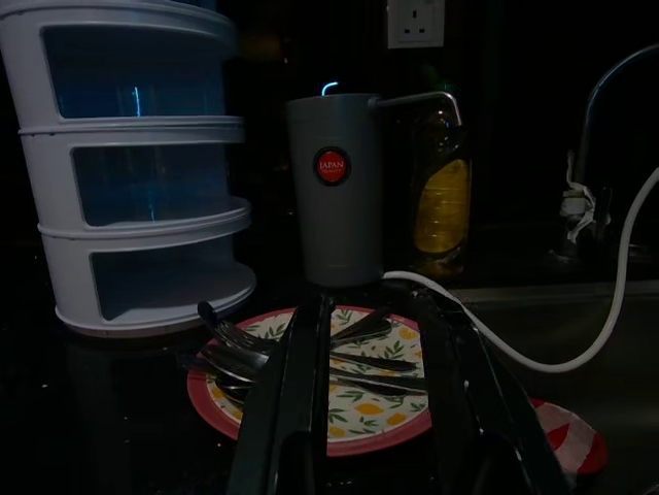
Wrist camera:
Tell me whether the spot at (212,138) is closer to the camera than the spot at (417,133).
yes
Camera distance of the spot at (304,141)? Round it.
around 52 centimetres
Does the spot at (57,314) appear deeper in the image than the spot at (426,258)?
no
What's the depth of the spot at (440,153) in this frame? Round it.
around 59 centimetres
What's the z-distance of the spot at (337,199) from the camera? Round it.
around 53 centimetres
